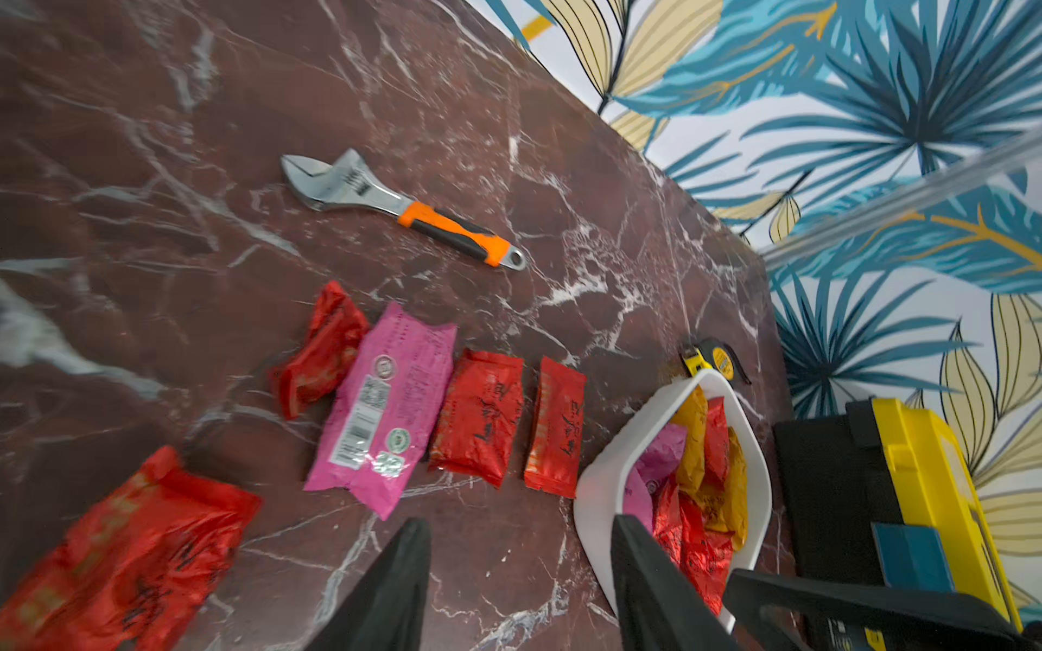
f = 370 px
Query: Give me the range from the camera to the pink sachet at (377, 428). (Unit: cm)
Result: Approximately 21.9 cm.
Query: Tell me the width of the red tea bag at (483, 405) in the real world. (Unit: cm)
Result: It measures about 5.5 cm.
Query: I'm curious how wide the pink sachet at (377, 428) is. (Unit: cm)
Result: It measures about 6.2 cm.
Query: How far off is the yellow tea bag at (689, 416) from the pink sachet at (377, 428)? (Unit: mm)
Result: Estimated: 302 mm.
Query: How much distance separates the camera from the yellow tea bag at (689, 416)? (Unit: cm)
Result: That's 37.2 cm.
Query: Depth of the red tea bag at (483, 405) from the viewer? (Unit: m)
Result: The depth is 0.264 m.
